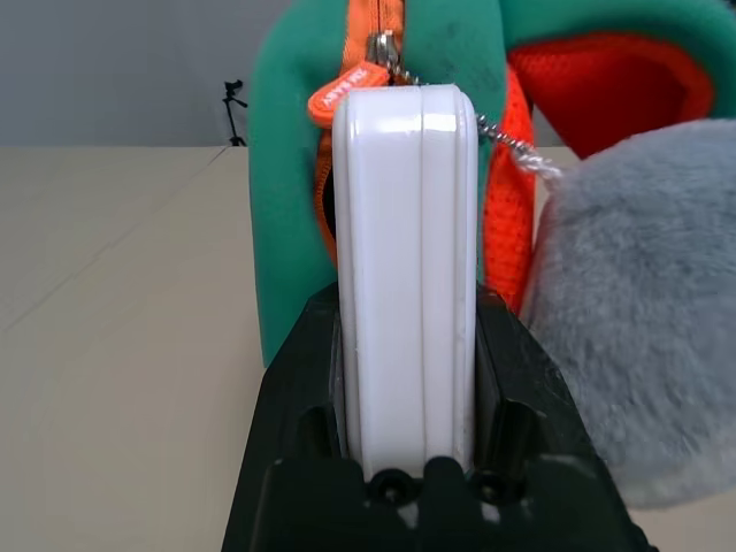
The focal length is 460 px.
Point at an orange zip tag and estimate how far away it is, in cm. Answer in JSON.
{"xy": [366, 75], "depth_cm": 12.8}
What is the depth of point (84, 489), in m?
0.26
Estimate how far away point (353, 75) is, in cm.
12.9
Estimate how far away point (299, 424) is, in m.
0.07
